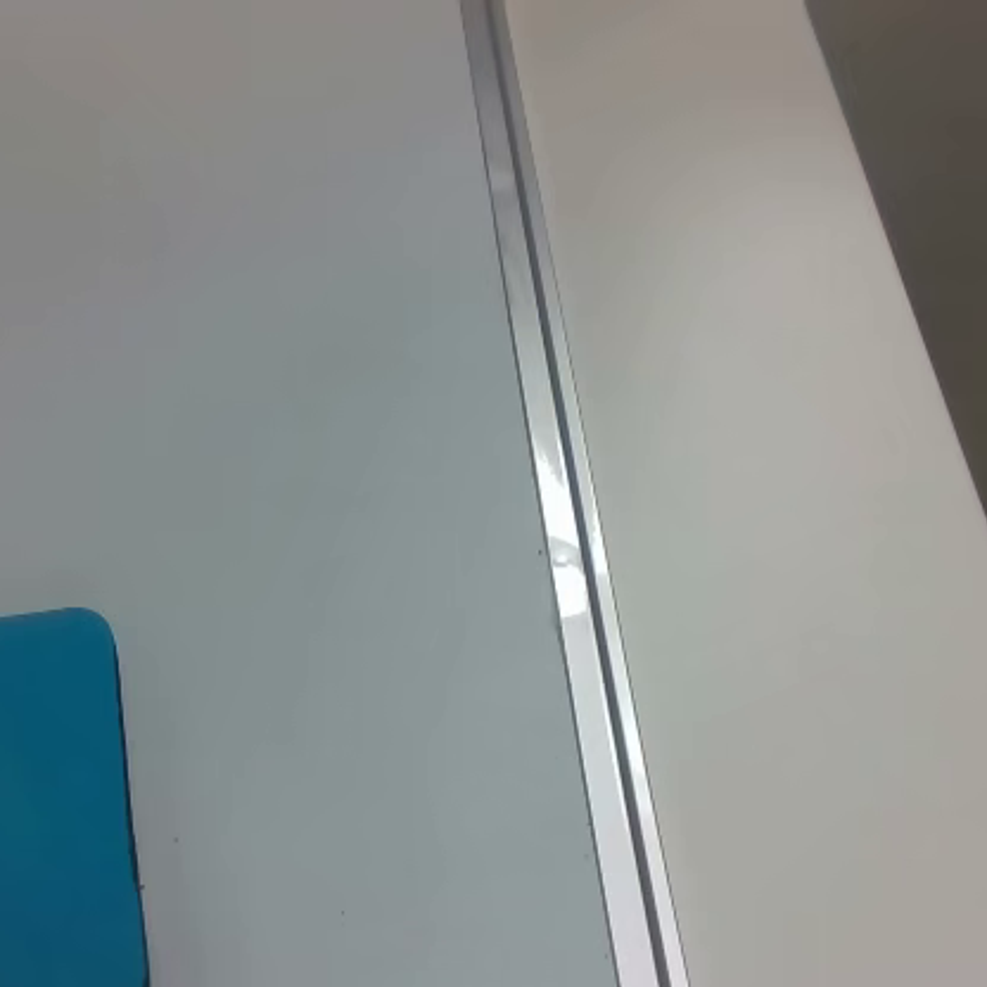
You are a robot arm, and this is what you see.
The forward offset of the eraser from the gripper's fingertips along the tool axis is 23 cm.
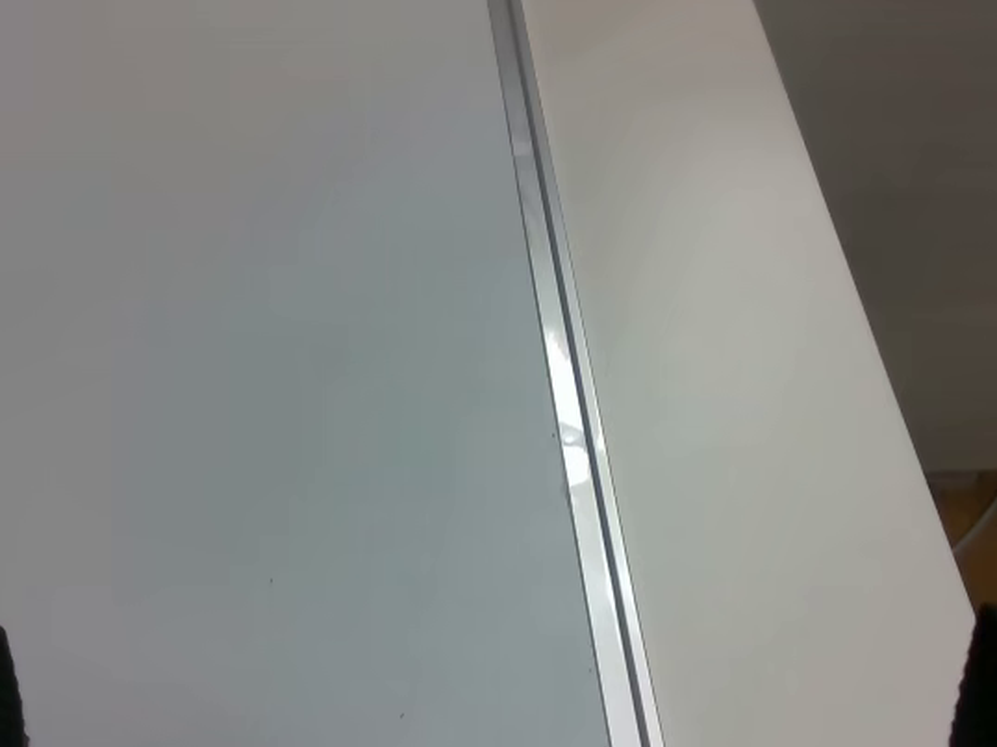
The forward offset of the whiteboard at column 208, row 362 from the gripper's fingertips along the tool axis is 37 cm.
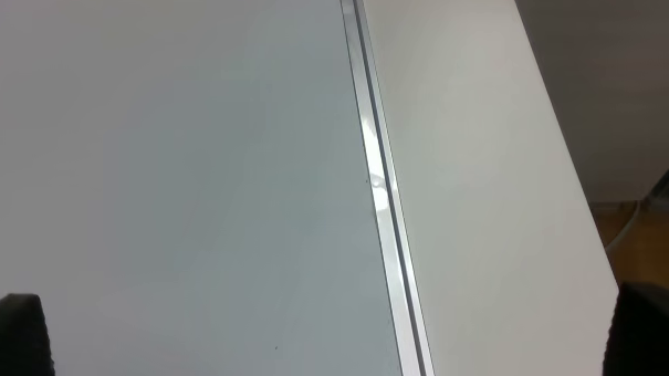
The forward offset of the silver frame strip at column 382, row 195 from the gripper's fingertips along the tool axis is 34 cm.
